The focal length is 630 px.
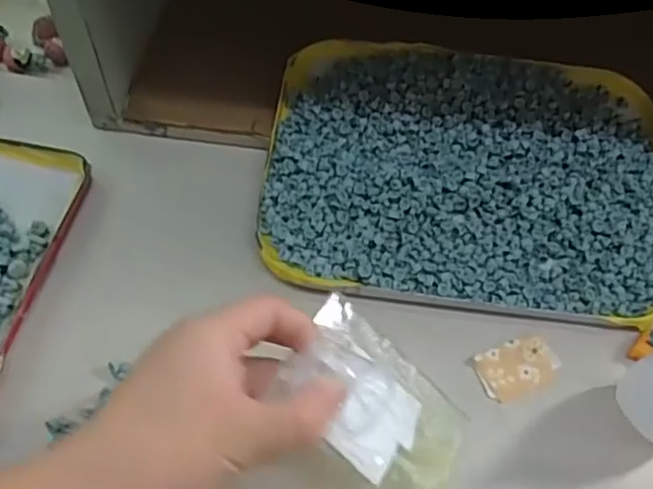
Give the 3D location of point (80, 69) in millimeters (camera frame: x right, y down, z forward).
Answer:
(-159, -114, 414)

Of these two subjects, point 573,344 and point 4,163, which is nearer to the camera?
point 573,344

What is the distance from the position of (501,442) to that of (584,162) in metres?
0.20

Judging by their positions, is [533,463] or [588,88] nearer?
[533,463]

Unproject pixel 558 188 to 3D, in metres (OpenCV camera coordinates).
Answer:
(0.156, -0.038, 0.415)

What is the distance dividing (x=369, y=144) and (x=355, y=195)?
0.05 metres

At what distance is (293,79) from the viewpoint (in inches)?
18.45

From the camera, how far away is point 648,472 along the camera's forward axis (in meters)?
0.34

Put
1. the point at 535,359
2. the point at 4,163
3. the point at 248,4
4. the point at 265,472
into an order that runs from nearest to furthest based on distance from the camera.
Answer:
the point at 265,472, the point at 535,359, the point at 4,163, the point at 248,4

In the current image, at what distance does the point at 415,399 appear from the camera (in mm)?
321

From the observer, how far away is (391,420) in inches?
12.10

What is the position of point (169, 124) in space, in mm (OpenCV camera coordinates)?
(-111, -85, 450)

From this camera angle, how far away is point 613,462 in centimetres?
34.8

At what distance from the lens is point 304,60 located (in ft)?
1.56

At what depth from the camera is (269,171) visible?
1.393 ft

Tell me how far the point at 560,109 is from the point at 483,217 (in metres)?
0.11

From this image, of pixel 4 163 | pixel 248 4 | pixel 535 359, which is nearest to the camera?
pixel 535 359

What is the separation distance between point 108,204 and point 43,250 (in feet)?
0.17

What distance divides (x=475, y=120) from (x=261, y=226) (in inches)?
6.84

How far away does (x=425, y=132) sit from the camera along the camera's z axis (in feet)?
1.46

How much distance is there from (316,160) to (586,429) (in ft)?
0.78

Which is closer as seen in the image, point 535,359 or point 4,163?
point 535,359

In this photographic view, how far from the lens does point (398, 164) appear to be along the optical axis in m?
0.43
